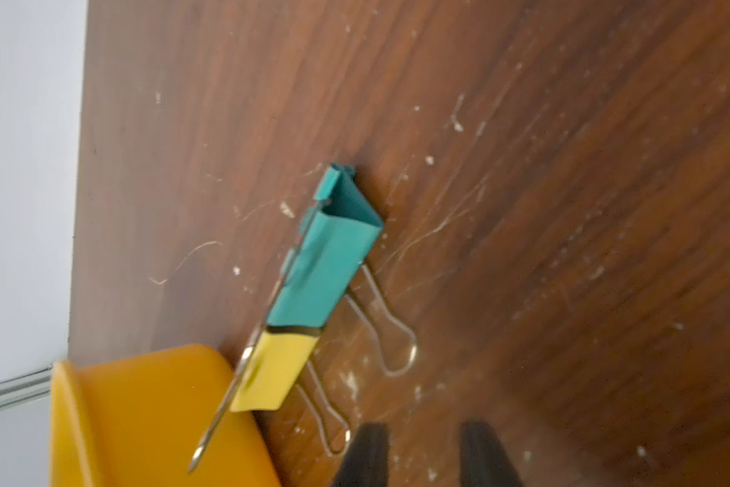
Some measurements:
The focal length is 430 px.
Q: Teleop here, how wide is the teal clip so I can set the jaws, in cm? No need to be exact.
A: 2cm
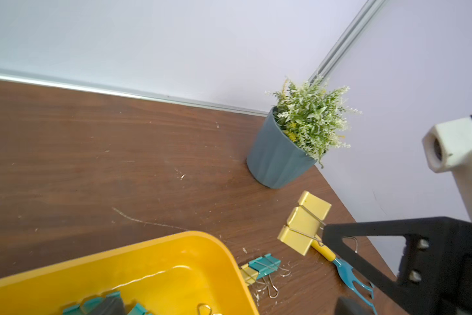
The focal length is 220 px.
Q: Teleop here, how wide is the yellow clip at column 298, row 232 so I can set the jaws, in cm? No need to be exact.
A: 3cm
